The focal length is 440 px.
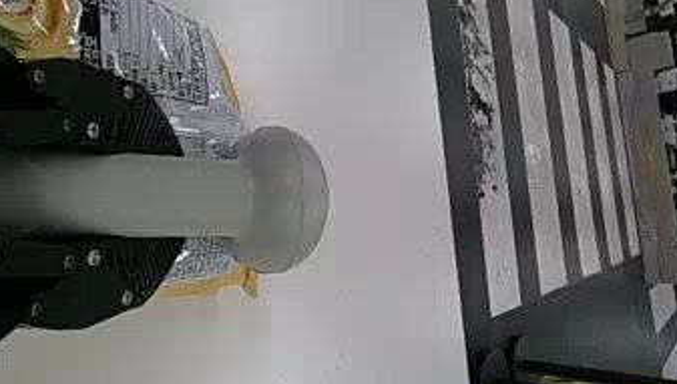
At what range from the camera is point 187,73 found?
229mm

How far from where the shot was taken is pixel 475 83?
2.47 metres

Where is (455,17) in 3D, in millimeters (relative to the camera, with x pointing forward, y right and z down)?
(2384, 627, -948)

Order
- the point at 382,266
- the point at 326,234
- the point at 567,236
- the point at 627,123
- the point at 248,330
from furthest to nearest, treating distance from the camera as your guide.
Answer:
1. the point at 627,123
2. the point at 567,236
3. the point at 382,266
4. the point at 326,234
5. the point at 248,330

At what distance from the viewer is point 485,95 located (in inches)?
100.15

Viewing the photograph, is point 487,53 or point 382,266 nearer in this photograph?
point 382,266

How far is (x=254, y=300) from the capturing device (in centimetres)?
31.7

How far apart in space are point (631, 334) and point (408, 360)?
5128 mm

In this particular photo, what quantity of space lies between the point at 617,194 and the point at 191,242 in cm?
552.4

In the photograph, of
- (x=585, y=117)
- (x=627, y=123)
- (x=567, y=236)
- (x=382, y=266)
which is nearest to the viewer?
(x=382, y=266)

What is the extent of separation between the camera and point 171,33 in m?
0.22

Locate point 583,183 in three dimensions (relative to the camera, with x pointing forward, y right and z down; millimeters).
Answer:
(3873, 2122, -71)

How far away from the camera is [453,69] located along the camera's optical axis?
7.533 feet

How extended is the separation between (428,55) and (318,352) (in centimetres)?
38.2

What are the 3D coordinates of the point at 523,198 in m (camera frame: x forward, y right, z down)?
(2.791, 1.156, 0.037)

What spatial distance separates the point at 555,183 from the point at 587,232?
79.6 centimetres

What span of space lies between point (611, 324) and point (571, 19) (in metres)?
2.87

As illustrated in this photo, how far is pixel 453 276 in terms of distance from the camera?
1.717 ft

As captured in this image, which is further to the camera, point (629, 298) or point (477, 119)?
point (629, 298)

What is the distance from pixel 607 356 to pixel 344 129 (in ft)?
14.21

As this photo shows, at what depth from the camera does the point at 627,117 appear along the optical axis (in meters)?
5.70

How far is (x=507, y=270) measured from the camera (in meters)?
2.49
